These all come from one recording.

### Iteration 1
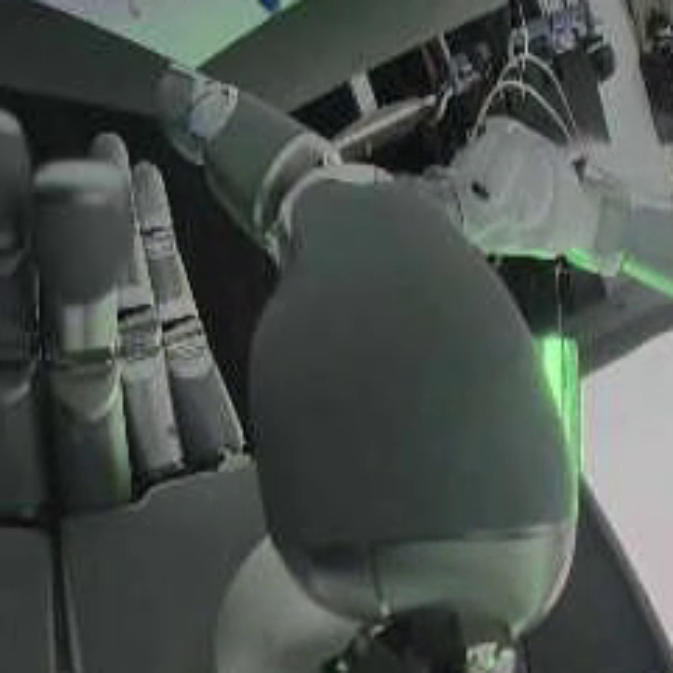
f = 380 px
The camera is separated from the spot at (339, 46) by 0.482 m.

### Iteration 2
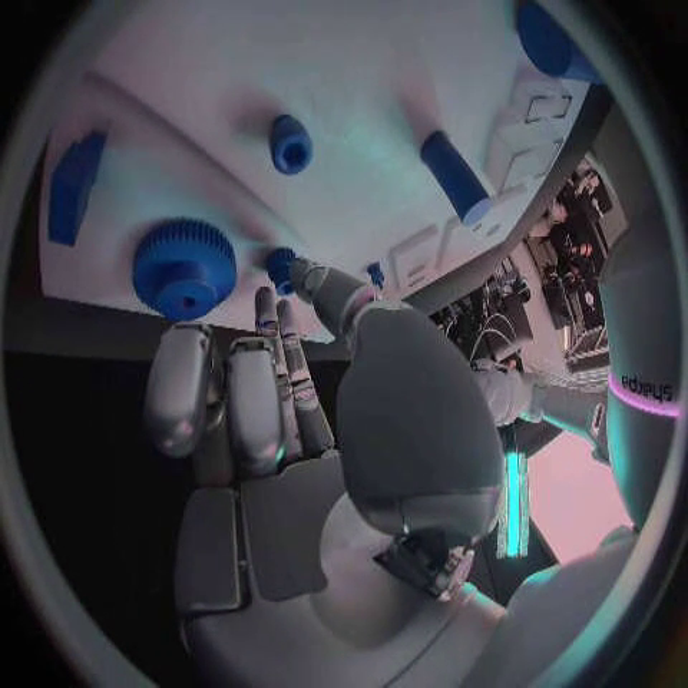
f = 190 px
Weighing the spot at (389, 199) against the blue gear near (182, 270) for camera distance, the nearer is the blue gear near (182, 270).
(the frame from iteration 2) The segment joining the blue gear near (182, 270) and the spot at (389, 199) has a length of 0.124 m.
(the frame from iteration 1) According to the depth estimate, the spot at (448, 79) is 1.212 m from the camera.
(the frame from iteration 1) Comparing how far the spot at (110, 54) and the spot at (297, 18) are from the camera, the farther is the spot at (297, 18).
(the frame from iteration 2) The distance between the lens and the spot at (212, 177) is 0.062 m.
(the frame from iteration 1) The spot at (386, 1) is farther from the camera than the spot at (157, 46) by 0.129 m.
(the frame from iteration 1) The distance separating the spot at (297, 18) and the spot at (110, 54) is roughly 0.205 m.
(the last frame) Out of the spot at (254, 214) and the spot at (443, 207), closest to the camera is the spot at (254, 214).
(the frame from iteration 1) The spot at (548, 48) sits 1.188 m from the camera.
